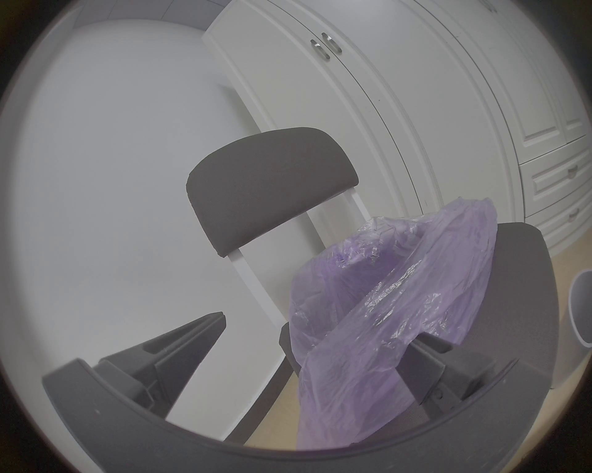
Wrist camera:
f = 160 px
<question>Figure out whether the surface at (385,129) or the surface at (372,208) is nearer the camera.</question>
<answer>The surface at (385,129).</answer>
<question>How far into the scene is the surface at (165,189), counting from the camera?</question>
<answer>About 44.1 cm.</answer>
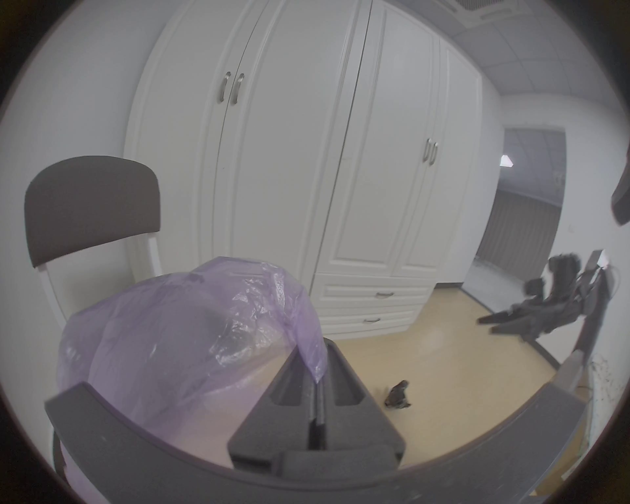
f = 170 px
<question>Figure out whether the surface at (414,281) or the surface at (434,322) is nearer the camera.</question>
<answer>The surface at (414,281).</answer>
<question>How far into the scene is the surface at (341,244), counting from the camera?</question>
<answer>About 66.5 cm.</answer>
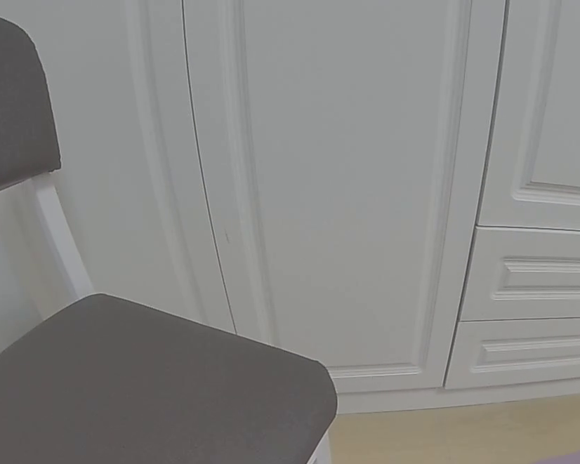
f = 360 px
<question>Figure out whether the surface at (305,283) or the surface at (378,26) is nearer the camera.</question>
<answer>The surface at (378,26).</answer>
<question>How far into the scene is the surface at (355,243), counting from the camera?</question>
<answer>About 55.1 cm.</answer>
